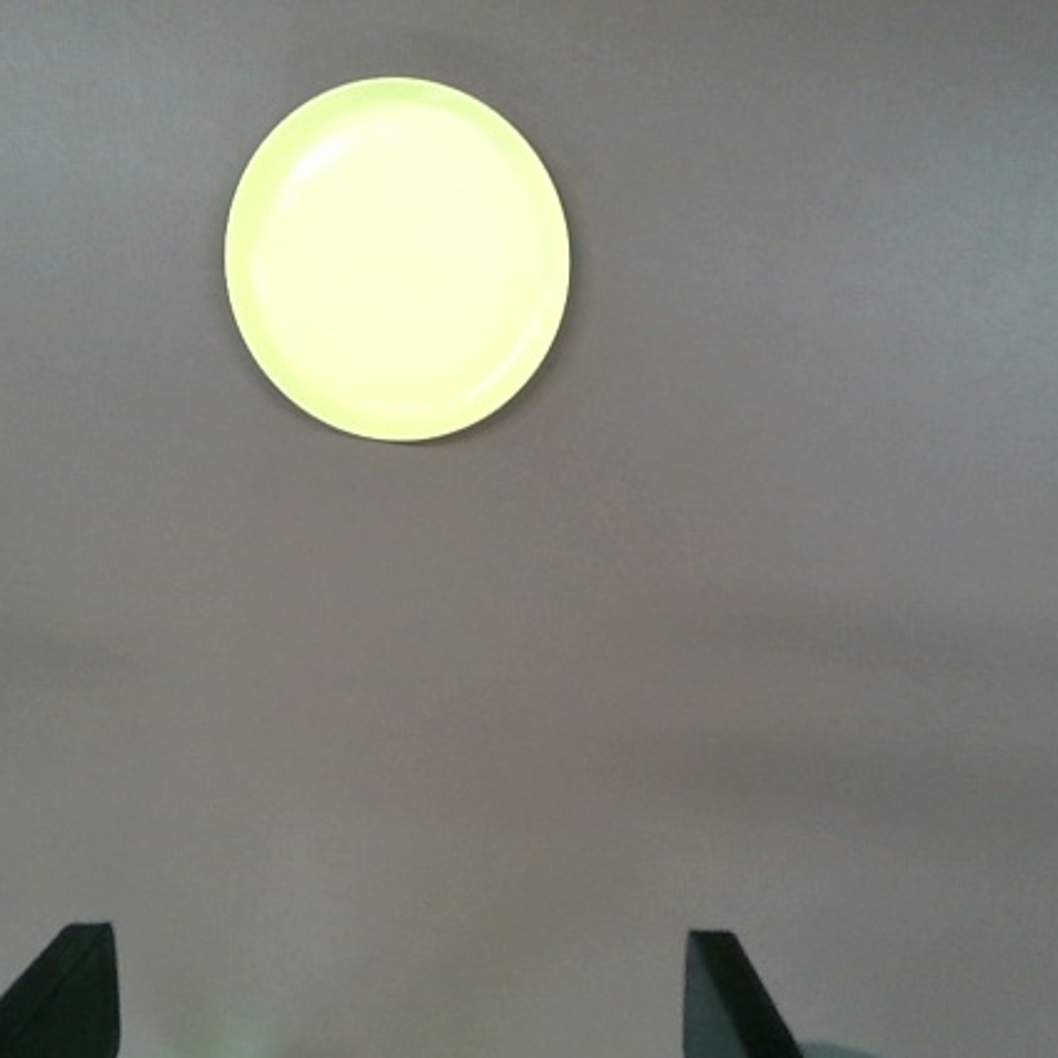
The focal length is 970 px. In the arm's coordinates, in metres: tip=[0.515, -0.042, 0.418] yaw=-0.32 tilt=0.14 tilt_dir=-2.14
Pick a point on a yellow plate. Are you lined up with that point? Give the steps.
Yellow plate: pixel (395, 235)
Spot straight below the gripper: (474, 524)
Gap right in the picture ~ -0.042 m
Gap up in the picture ~ 0.161 m
Picture right, in the arm's axes = (cos(yaw), sin(yaw)) = (cos(-0.32), sin(-0.32)) = (0.949, -0.315)
Picture up, in the arm's axes = (-sin(yaw), cos(yaw)) = (0.315, 0.949)
Move = gap right * picture right + gap up * picture up = -0.042 * (0.949, -0.315) + 0.161 * (0.315, 0.949) = (0.011, 0.166) m
Goal = tip + move = (0.515, -0.042) + (0.011, 0.166) = (0.526, 0.124) m
Distance to move = sqrt(0.011**2 + 0.166**2) = 0.166 m
Lined up (within 0.02 m)? 0.166 >= 0.02, so no
